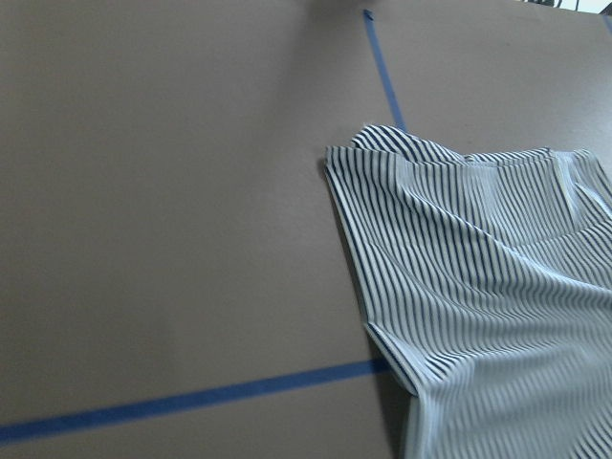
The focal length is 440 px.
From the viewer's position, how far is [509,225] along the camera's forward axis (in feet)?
1.290

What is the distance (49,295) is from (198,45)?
9.15 inches

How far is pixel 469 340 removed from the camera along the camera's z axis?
33.4 cm

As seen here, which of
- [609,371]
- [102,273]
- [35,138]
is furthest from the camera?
[609,371]

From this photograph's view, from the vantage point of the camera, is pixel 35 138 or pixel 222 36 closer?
pixel 35 138

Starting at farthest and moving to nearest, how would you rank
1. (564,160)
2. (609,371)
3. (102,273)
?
(564,160) → (609,371) → (102,273)

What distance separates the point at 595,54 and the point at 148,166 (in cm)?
55.7

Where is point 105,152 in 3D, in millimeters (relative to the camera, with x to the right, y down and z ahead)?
(-140, -56, 310)

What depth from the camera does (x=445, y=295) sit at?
34.5 cm

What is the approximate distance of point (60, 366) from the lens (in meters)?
0.249

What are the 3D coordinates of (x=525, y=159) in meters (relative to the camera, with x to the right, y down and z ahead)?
(0.214, -0.071, 0.435)

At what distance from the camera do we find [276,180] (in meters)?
0.342

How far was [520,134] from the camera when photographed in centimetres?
44.9

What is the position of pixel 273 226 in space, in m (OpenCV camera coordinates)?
(-0.024, -0.004, 0.326)

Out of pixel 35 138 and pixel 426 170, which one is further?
pixel 426 170

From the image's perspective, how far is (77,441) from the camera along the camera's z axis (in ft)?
0.780

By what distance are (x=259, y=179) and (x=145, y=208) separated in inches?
3.37

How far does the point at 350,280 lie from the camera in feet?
1.070

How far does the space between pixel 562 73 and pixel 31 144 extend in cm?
54.5

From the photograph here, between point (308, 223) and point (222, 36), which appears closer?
point (308, 223)

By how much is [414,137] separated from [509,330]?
7.10 inches

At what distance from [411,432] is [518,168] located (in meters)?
0.271

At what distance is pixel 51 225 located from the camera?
0.917ft
